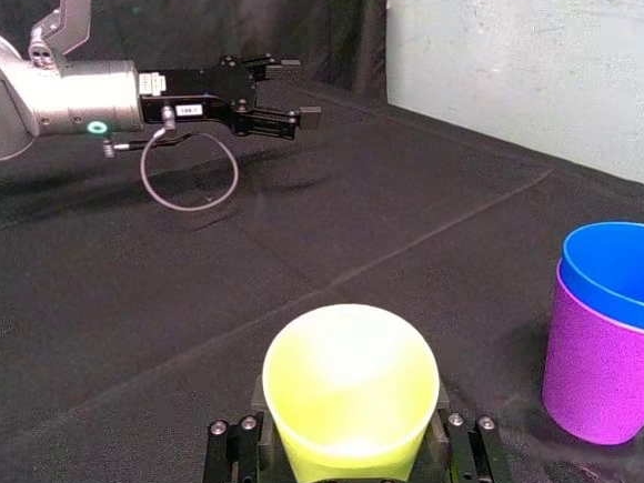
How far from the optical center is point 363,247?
35.9cm

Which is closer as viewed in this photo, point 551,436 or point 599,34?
point 551,436

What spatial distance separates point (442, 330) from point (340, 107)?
1.607 ft

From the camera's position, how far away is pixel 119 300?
315 millimetres

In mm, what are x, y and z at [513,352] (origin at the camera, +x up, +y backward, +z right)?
(-66, -258, 114)

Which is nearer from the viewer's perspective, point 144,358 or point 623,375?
point 623,375

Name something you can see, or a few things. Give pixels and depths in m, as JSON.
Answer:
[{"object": "blue cup", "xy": [622, 273], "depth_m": 0.211}]

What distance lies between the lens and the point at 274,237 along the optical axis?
378 mm

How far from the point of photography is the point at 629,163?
66.7cm

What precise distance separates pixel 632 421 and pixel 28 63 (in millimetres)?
437

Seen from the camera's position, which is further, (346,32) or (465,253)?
(346,32)

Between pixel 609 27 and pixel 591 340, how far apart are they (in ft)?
2.14

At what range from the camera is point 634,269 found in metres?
0.21

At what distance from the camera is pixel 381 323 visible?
17.4 centimetres

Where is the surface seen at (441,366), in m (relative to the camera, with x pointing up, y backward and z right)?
(-0.073, -0.251, 0.069)

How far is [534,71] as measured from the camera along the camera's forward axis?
0.75m

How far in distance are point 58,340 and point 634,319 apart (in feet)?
1.04

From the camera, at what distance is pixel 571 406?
201 mm
